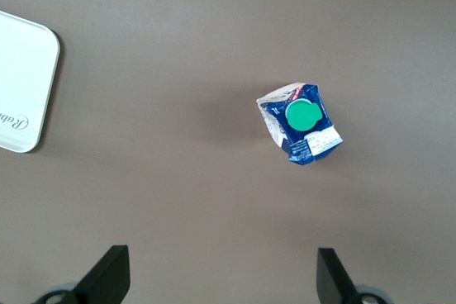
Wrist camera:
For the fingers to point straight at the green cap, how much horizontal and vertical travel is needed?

72 millimeters right, then 66 millimeters up

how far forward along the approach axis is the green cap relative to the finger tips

184 millimeters

